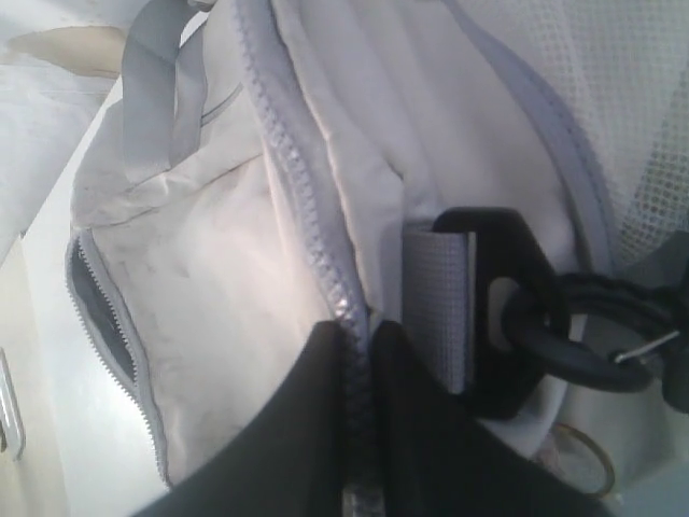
In camera coordinates, the spot at column 356, row 403 has a depth of 10 centimetres.
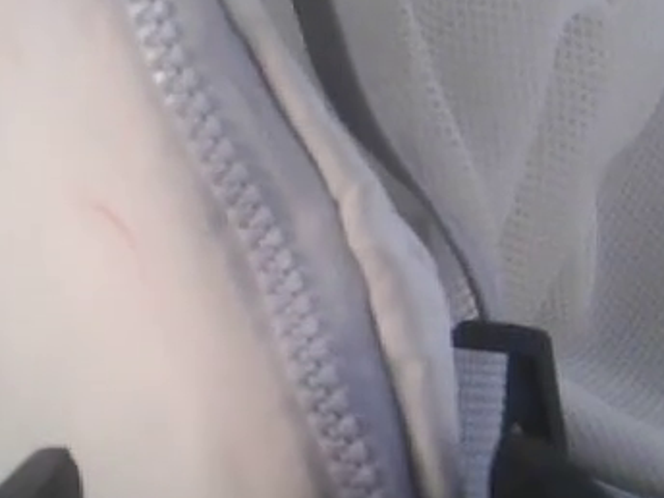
In camera coordinates, the spot at column 661, row 332 has a depth of 24 centimetres.
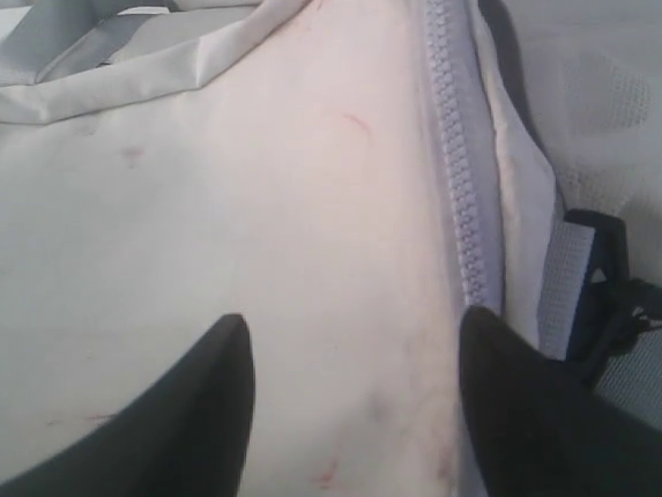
In camera coordinates, the spot at column 93, row 464 has a depth of 7 centimetres.
